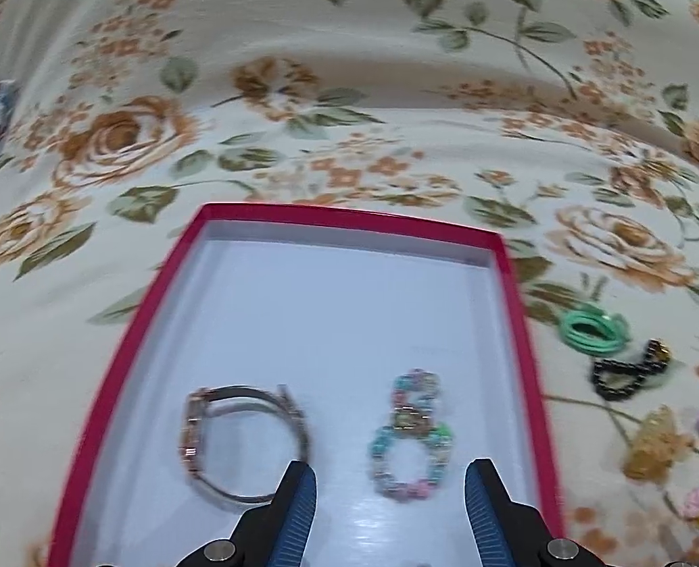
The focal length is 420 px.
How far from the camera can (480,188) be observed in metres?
0.37

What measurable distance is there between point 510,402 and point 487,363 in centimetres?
2.8

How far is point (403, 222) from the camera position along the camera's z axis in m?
0.28

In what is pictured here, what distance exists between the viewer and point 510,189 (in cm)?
37.2

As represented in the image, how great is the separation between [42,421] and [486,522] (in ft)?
0.84

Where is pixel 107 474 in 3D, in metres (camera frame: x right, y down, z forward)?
(-0.123, 0.086, 0.165)

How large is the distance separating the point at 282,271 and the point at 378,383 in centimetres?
10.4

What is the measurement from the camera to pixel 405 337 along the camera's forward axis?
236mm

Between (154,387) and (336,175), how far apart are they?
0.841ft

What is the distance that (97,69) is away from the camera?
40.2 centimetres

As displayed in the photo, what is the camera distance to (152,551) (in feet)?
0.47

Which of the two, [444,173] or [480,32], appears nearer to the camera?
[444,173]

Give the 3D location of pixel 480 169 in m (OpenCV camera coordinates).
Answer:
(0.129, -0.120, 0.398)

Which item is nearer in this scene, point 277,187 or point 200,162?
point 277,187

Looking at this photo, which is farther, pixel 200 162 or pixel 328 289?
pixel 200 162

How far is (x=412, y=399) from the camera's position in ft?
0.66

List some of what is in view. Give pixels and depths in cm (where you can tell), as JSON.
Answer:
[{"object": "white floor", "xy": [560, 374], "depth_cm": 22.5}, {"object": "metal mesh band", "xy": [238, 443]}, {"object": "floral bedspread", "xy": [316, 106], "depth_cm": 46.6}, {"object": "figure eight", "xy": [411, 440], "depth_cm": 18.8}]

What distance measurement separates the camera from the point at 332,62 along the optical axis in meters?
0.44
